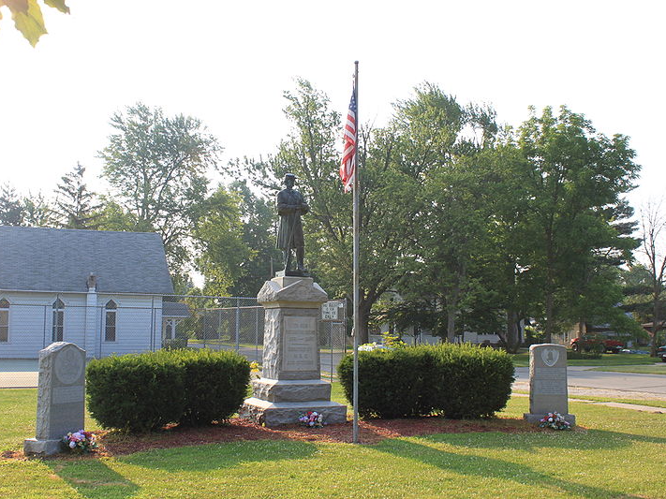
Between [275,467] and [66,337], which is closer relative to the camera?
[275,467]

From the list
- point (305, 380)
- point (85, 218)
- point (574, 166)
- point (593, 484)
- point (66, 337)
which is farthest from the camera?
point (85, 218)

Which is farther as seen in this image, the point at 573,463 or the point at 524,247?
the point at 524,247

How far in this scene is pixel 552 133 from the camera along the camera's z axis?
39.1 metres

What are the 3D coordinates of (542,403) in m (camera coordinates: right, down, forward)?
(3.69, 2.72, 11.79)

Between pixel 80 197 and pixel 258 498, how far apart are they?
6446 centimetres

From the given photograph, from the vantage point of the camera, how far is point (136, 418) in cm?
974

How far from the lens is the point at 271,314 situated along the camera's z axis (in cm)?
1227

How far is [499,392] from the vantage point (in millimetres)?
11955

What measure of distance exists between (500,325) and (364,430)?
33396 mm

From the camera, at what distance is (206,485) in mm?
6952

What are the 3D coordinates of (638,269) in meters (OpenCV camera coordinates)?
(26.17, 1.69, 57.69)

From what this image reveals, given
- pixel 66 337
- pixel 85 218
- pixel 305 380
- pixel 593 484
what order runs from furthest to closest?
1. pixel 85 218
2. pixel 66 337
3. pixel 305 380
4. pixel 593 484

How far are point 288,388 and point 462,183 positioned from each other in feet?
85.0

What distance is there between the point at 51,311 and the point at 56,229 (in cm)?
682

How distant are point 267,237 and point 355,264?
67281 millimetres

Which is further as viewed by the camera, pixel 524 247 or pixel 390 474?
pixel 524 247

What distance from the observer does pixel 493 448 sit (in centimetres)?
935

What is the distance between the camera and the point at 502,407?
12.1 metres

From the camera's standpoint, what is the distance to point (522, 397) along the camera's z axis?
1756cm

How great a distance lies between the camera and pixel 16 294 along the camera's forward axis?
32.8 meters

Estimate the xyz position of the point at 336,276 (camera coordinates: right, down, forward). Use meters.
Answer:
(0.20, 1.49, 36.48)

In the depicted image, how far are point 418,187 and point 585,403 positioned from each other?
808 inches
